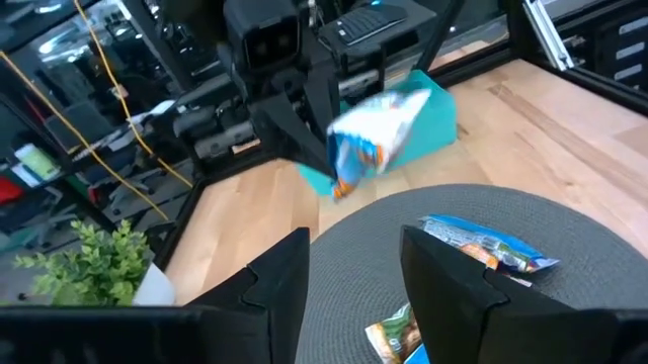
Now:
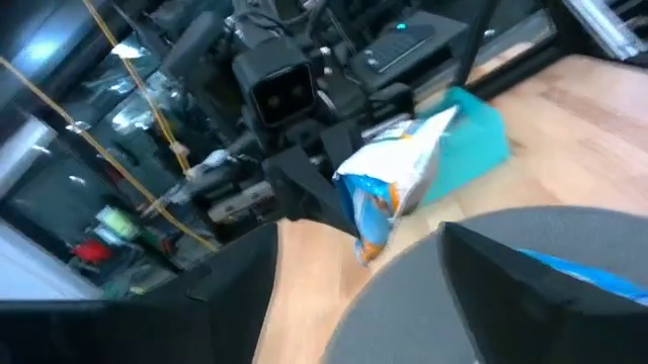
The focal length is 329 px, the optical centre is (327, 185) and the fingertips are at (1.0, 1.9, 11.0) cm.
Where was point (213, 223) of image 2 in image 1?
[197, 159]
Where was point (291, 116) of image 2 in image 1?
[275, 63]
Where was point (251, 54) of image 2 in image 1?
[243, 1]
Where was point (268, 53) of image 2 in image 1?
[259, 1]
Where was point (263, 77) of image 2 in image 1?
[256, 24]
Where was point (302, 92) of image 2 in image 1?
[288, 42]
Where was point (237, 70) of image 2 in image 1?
[229, 14]
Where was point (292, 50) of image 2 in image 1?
[282, 0]
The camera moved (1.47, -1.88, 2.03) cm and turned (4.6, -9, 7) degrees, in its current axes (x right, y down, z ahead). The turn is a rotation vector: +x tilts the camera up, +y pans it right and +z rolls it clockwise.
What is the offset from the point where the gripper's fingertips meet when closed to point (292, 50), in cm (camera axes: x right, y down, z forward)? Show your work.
In image 1: (282, 0)
Lens distortion: small
With the camera's turn undone = (282, 0) rotated by (-4.6, 9, -7) degrees = (315, 39)
Disparity in x = 315 - 292 = 23 px
Pixels from centre = 315 - 327 = -12 px
Depth = (focal length * move right - pixels from centre * move ahead) / disparity = (329 * 1.47 - (-12) * 2.03) / 23 = (483.63 - (-24.36)) / 23 = 507.99 / 23 = 22.1 cm
Right of the camera = (x - centre x) * depth / focal length = (292 - 327) * 22.1 / 329 = -2.4 cm
Down from the camera = (y - centre y) * depth / focal length = (50 - 185) * 22.1 / 329 = -9.1 cm
From the fingertips = (right, down, depth) - fingertips = (-2.4, -9.1, 22.1) - (1.0, 1.9, 11.0) = (-3.4, -11.0, 11.1) cm
Between the fingers? no
